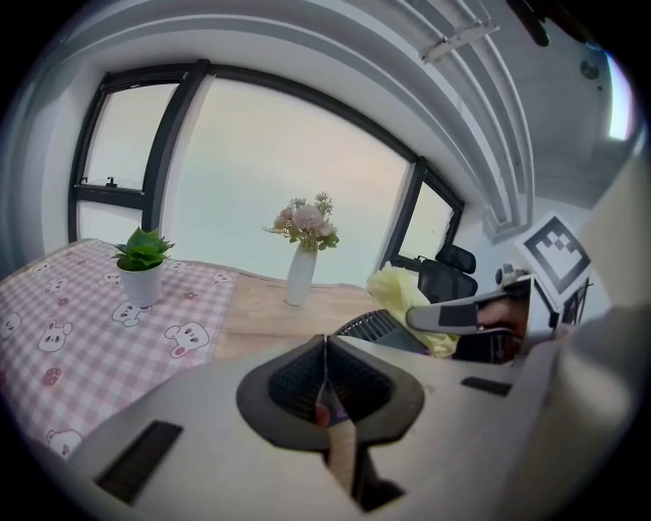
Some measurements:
What is the depth value of the spot at pixel column 201, row 212, in m?
Answer:
approximately 0.741 metres
I'm wondering how far the spot at pixel column 249, row 252 is from the spot at pixel column 352, row 276. Report lengths in m.
Answer:
approximately 0.795 metres
Estimate the camera's range to the spot at pixel column 383, row 153. Report lengths in m.
Answer:
approximately 0.985 metres
whats closer to the camera the spot at pixel column 249, row 252 or the spot at pixel column 446, row 211
Answer:
the spot at pixel column 249, row 252
Depth reading at the spot at pixel column 350, row 255, in m?
Answer:
approximately 1.166 metres
How far is the spot at pixel column 383, row 153 located from the spot at pixel column 367, row 174, in m?
Answer:
approximately 0.243 metres
